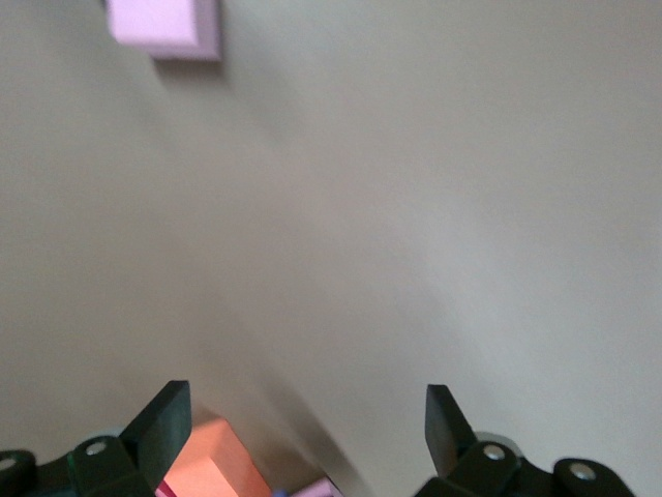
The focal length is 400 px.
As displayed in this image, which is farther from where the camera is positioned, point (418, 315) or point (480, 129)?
point (418, 315)

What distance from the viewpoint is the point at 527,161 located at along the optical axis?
0.373 metres

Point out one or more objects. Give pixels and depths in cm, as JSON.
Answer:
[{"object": "orange cube", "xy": [207, 470], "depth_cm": 40.8}]

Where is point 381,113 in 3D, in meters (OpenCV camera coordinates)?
(0.042, -0.125, 0.360)

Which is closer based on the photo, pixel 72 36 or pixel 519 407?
pixel 72 36

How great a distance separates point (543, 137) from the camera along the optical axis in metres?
0.367

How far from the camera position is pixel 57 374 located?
1.446 ft

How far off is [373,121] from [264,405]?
327 millimetres

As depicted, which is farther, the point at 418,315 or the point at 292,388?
the point at 292,388

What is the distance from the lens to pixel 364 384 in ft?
1.465

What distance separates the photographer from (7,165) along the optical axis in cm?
37.2

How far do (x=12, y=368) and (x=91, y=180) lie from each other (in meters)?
0.239

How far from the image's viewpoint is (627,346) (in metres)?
0.433

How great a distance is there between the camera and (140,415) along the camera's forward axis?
0.122 m

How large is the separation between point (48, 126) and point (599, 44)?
19.46 inches

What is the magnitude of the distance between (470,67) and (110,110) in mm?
323

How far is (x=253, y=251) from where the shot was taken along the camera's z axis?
1.309 ft

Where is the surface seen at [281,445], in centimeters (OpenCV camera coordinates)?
(-6.2, 22.8, 47.2)
